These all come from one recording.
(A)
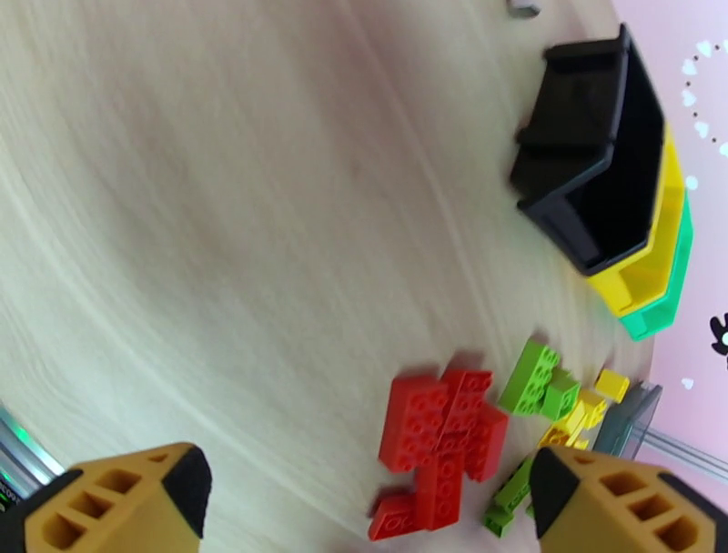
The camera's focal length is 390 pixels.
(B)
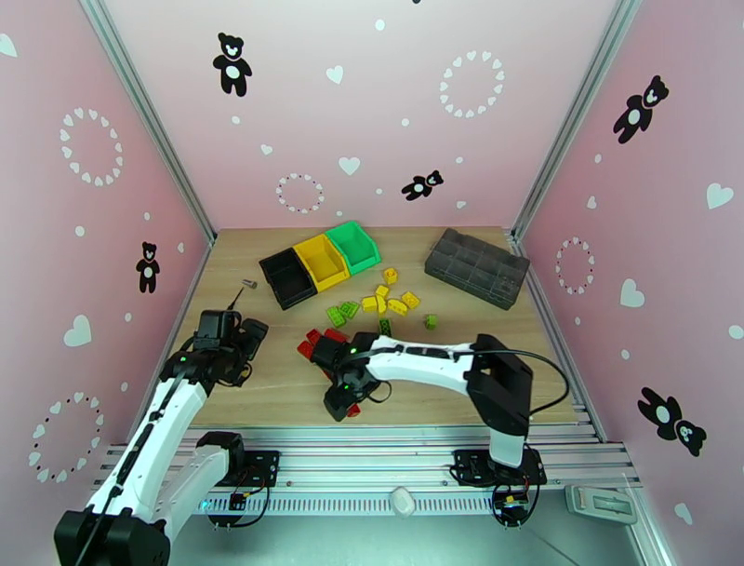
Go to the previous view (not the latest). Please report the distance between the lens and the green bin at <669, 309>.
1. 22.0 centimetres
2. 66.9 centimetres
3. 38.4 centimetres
3
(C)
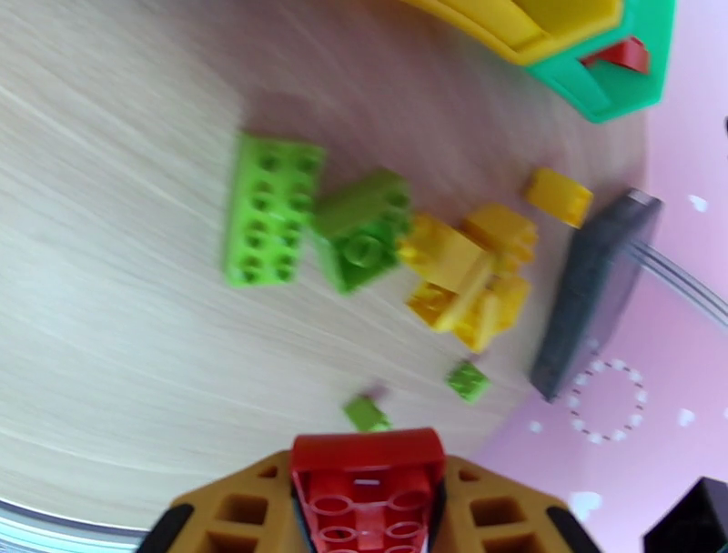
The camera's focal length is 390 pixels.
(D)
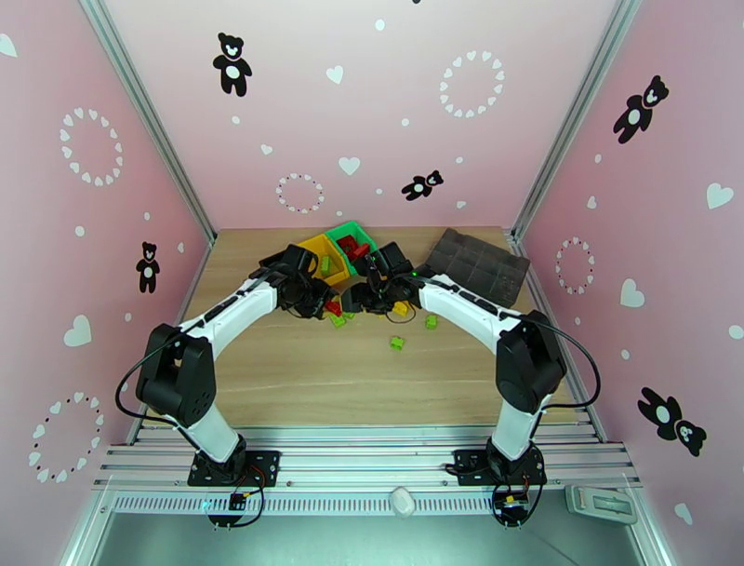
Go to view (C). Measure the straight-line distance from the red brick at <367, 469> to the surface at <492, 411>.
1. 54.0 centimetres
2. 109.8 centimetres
1
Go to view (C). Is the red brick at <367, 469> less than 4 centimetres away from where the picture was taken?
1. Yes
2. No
2
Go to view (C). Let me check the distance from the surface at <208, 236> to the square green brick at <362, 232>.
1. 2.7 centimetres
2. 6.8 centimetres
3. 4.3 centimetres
2
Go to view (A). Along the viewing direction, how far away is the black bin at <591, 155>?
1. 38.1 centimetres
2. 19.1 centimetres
2
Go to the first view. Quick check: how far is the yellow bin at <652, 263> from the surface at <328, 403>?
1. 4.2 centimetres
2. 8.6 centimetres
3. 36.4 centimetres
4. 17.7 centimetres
3
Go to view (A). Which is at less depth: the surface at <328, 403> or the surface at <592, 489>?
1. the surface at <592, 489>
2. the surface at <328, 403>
1
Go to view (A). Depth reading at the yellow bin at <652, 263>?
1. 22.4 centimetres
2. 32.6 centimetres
2
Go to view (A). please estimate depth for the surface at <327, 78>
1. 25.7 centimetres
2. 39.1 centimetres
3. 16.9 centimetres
3
